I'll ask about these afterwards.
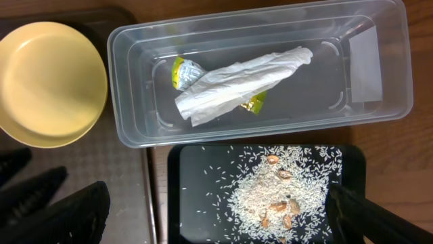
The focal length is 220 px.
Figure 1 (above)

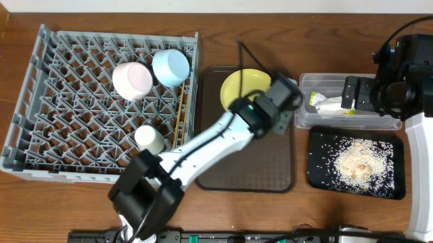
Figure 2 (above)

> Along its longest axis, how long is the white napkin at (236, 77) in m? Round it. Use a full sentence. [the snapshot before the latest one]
The physical length of the white napkin at (236, 77) comes to roughly 0.20 meters.
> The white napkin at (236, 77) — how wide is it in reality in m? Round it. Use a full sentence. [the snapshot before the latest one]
Measured across, the white napkin at (236, 77) comes to 0.05 meters.
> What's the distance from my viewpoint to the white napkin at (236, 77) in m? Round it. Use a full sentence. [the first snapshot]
In camera coordinates, the white napkin at (236, 77) has a depth of 0.30 meters.
